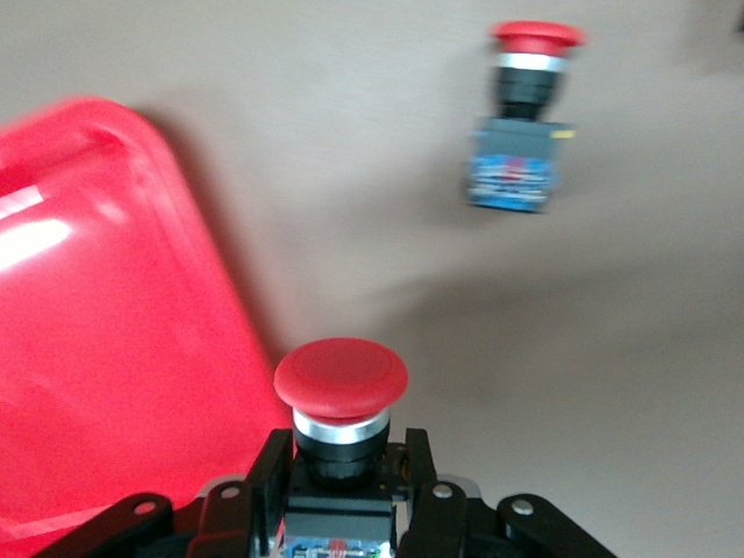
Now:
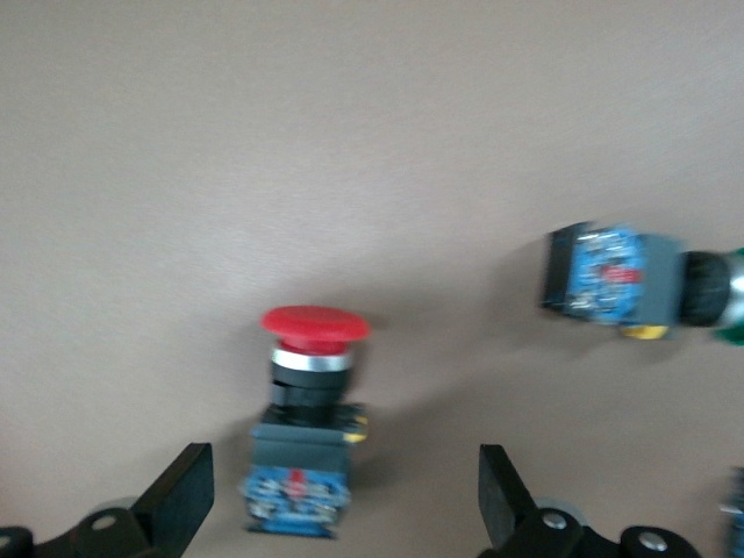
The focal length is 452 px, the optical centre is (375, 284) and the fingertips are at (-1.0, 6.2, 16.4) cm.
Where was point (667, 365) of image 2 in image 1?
out of view
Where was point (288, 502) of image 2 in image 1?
[504, 183]
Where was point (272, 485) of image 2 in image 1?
[492, 169]
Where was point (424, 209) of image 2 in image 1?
out of view
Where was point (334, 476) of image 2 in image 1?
[545, 162]
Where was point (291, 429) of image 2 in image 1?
[513, 123]
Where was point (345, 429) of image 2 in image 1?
[558, 126]
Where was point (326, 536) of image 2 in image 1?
[532, 211]
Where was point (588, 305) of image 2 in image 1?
out of view
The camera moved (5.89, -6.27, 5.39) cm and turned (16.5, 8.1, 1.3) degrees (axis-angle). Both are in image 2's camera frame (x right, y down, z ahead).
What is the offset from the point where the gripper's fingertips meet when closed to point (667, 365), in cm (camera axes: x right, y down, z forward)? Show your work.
In image 1: out of view, so can't triangulate
Depth by eye ≈ 18.9 cm
Right of the camera ≈ 12.4 cm
Down from the camera ≈ 3.4 cm
Offset = (right, down, depth) - fingertips = (12.4, 3.4, 18.9) - (-1.0, 6.2, 16.4) = (13.4, -2.8, 2.5) cm
Between the fingers? no
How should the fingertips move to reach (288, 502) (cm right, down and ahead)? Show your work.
In image 1: (504, 183)
Lens distortion: small
Corrected for the turn = (504, 183) rotated by (-16.5, -8.1, -1.3) degrees = (434, 314)
Parallax in y = 314 - 502 = -188 px
Pixels from centre = 314 - 284 = 30 px
Depth = (focal length × move down - pixels from centre × move ahead) / parallax = (452 × (-6.27) - 30 × 5.39) / (-188) = (-2834.04 - 161.7) / (-188) = -2995.74 / (-188) = 15.9 cm
Right of the camera = (x - centre x) × depth / focal length = (288 - 375) × 15.9 / 452 = -3.1 cm
Down from the camera = (y - centre y) × depth / focal length = (502 - 284) × 15.9 / 452 = 7.7 cm
Offset = (right, down, depth) - fingertips = (-3.1, 7.7, 15.9) - (-1.0, 6.2, 16.4) = (-2.1, 1.5, -0.5) cm
Between the fingers? maybe
